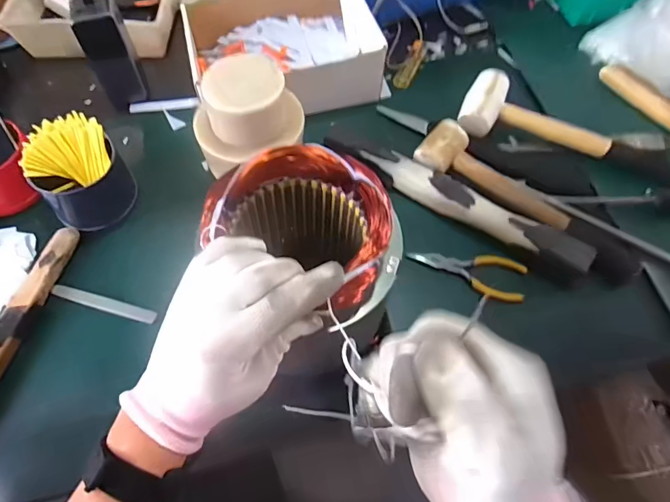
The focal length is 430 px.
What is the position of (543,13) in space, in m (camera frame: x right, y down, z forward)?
(0.314, -0.363, 0.722)

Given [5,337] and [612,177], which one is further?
[612,177]

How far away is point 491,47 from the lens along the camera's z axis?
2.253ft

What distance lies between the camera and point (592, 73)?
65.3 centimetres

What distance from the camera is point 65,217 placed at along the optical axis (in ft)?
1.569

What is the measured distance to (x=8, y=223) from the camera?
0.502 metres

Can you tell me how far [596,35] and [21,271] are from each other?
83.2cm

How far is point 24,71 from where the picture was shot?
0.641m

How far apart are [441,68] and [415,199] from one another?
32.0 cm

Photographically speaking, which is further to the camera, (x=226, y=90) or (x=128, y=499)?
(x=226, y=90)

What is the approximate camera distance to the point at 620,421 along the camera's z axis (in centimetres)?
76.1

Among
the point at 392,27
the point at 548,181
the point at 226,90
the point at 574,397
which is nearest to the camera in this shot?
the point at 226,90

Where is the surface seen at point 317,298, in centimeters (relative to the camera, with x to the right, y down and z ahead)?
(-1.2, 3.0, 26.6)

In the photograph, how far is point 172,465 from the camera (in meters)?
0.274

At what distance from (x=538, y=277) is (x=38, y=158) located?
56.3 centimetres

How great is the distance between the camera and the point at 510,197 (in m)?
0.514

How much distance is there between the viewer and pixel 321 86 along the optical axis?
596 mm

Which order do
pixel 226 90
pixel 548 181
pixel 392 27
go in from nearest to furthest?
pixel 226 90, pixel 548 181, pixel 392 27

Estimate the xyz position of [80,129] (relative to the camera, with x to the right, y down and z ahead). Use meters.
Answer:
(-0.291, -0.138, 0.471)

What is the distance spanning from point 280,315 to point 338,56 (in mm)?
486

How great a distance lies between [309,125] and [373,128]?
3.45 inches

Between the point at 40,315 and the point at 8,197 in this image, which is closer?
the point at 40,315

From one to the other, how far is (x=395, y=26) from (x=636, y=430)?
2.464 feet
